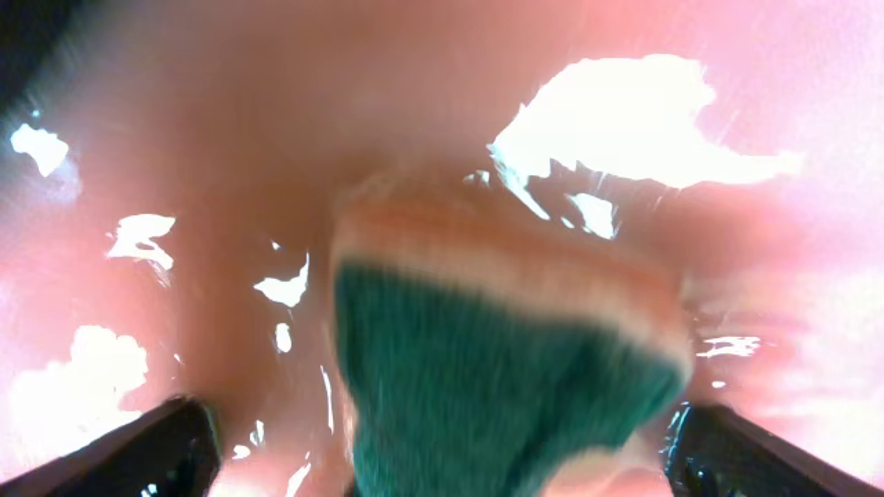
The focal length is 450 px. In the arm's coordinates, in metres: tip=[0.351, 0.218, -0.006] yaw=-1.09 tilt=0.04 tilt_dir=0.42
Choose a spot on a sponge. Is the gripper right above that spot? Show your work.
Sponge: at (514, 351)
Spot straight below the gripper: (438, 408)
Error right in the picture ≈ 0.014 m
Error up in the picture ≈ 0.020 m
Picture right, in the arm's axes = (cos(yaw), sin(yaw)) = (cos(-1.09), sin(-1.09)) = (0.462, -0.887)
Picture up, in the arm's axes = (-sin(yaw), cos(yaw)) = (0.887, 0.462)
Move = error right * picture right + error up * picture up = 0.014 * (0.462, -0.887) + 0.020 * (0.887, 0.462) = (0.024, -0.003) m
Goal = tip + move = (0.351, 0.218) + (0.024, -0.003) = (0.375, 0.215) m
Distance to move = sqrt(0.024^2 + (-0.003)^2) = 0.024 m
Lined up (within 0.02 m)? 0.024 >= 0.02, so no
